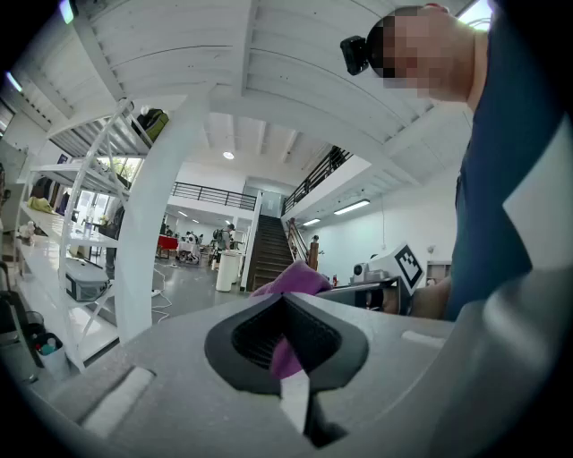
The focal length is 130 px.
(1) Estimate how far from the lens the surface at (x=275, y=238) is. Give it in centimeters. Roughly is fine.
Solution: The depth is 494 cm.
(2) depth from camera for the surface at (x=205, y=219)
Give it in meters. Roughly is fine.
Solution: The surface at (x=205, y=219) sits about 6.53 m away.
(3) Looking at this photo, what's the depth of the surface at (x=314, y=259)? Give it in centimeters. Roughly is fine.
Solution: Looks like 310 cm.
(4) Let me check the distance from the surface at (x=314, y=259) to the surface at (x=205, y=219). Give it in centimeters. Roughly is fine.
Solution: Roughly 608 cm in a straight line.
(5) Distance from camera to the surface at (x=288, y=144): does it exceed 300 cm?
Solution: Yes
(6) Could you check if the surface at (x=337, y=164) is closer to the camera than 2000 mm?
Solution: No
